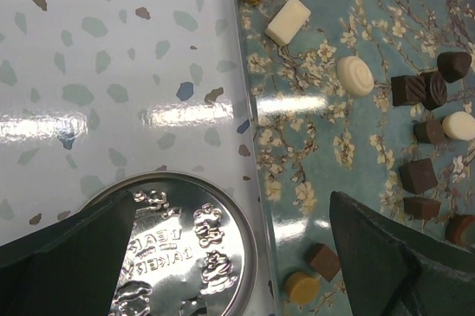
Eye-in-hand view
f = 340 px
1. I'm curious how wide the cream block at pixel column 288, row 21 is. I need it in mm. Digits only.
21
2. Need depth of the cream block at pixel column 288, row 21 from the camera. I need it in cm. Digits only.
26.5
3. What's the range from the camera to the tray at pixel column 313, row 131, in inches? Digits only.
11.2
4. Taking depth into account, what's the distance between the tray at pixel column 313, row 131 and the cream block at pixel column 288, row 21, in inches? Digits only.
3.6
